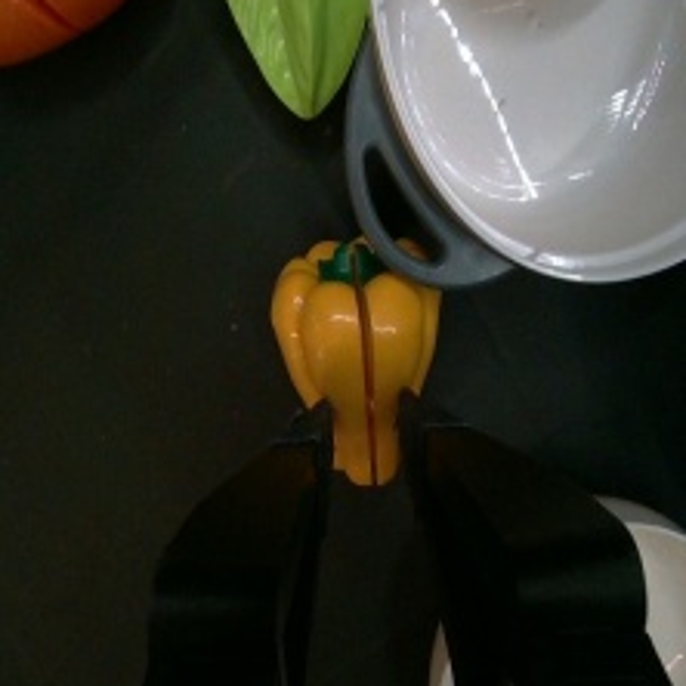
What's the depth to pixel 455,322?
Around 18.2 cm
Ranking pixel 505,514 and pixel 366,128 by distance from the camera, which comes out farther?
Pixel 366,128
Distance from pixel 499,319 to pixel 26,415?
Around 18.1 cm
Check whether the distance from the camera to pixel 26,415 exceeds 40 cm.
No
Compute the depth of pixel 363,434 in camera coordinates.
Around 14.5 cm
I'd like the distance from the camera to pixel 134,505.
Around 18.8 cm
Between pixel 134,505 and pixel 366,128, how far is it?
Around 13.9 cm
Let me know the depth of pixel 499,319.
Around 18.2 cm
